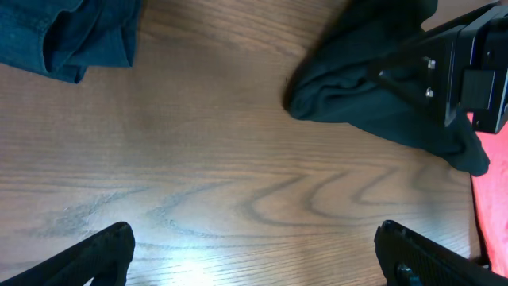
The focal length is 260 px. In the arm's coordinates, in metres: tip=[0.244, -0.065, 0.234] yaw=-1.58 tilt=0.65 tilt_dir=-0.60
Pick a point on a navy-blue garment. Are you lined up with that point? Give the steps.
Navy-blue garment: at (64, 36)
Spot straight below the gripper: (177, 182)
Error right in the image ≈ -0.112 m
Error up in the image ≈ 0.142 m
Image right, in the arm's axes = (cos(yaw), sin(yaw)) = (cos(-1.58), sin(-1.58)) = (-0.009, -1.000)
Image up, in the arm's axes = (-sin(yaw), cos(yaw)) = (1.000, -0.009)
Move = error right × image right + error up × image up = -0.112 × (-0.009, -1.000) + 0.142 × (1.000, -0.009) = (0.143, 0.111) m
Target = tip + move = (0.244, -0.065) + (0.143, 0.111) = (0.387, 0.046) m
Length of the move = √(0.143² + 0.111²) = 0.181 m
Lined up (within 0.02 m)? 0.181 ≥ 0.02, so no
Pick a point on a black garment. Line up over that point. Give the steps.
Black garment: at (336, 96)
Spot straight below the gripper: (177, 182)
Error right in the image ≈ 0.227 m
Error up in the image ≈ 0.128 m
Image right, in the arm's axes = (cos(yaw), sin(yaw)) = (cos(-1.58), sin(-1.58)) = (-0.009, -1.000)
Image up, in the arm's axes = (-sin(yaw), cos(yaw)) = (1.000, -0.009)
Move = error right × image right + error up × image up = 0.227 × (-0.009, -1.000) + 0.128 × (1.000, -0.009) = (0.126, -0.228) m
Target = tip + move = (0.244, -0.065) + (0.126, -0.228) = (0.370, -0.293) m
Length of the move = √(0.126² + (-0.228)²) = 0.260 m
Already lined up (within 0.02 m)? 0.260 ≥ 0.02, so no
